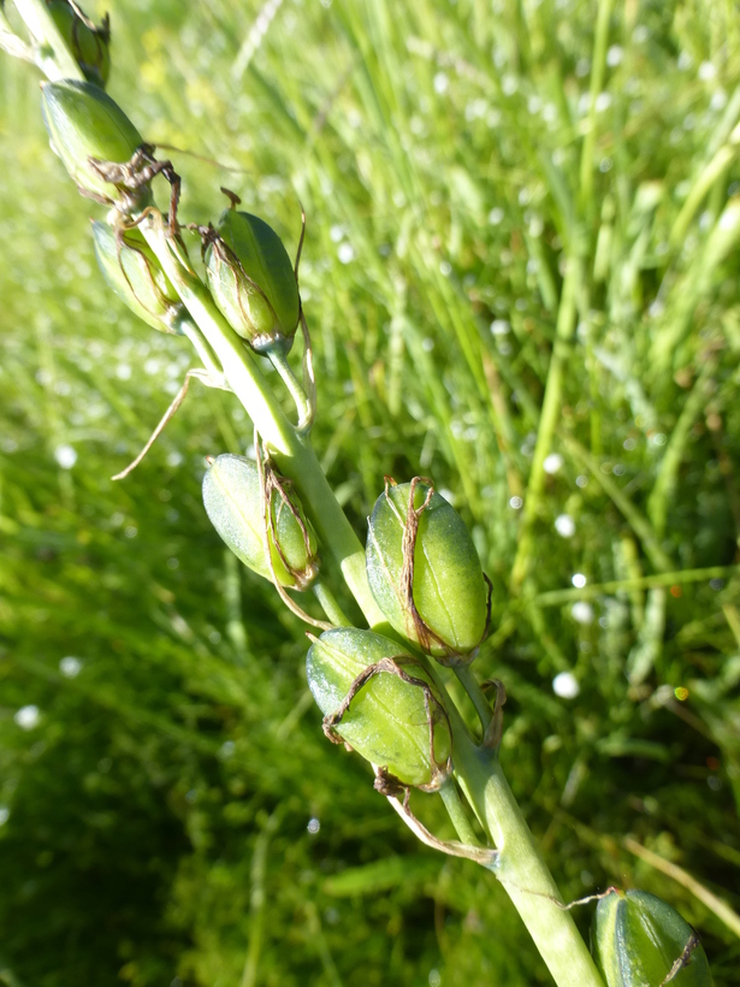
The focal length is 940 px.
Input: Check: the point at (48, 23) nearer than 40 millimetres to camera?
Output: No.
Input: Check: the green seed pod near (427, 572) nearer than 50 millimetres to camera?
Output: No.
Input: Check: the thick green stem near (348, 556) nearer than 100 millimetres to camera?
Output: Yes.
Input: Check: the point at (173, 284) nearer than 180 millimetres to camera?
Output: Yes.
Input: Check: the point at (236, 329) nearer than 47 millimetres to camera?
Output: No.
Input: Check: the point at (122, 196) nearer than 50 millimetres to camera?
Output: No.
